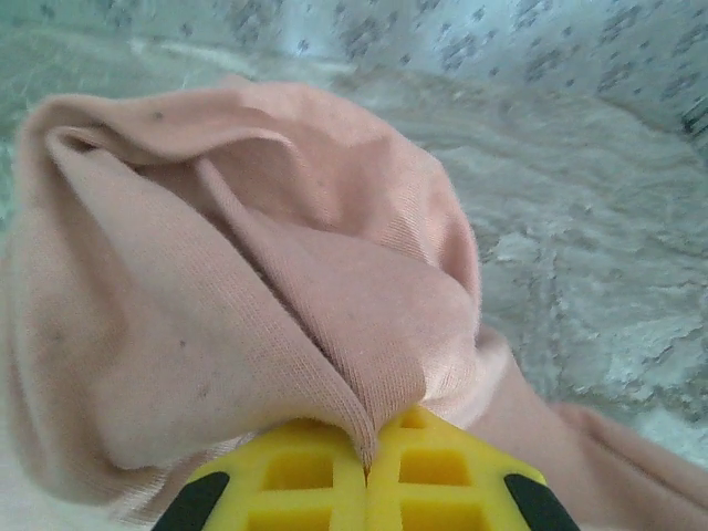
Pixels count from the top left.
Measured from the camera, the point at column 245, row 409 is 8.0 centimeters away.
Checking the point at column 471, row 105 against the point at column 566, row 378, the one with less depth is the point at column 566, row 378.
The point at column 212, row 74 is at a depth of 42.2 centimeters.
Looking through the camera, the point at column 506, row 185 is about 46.5 centimeters away.
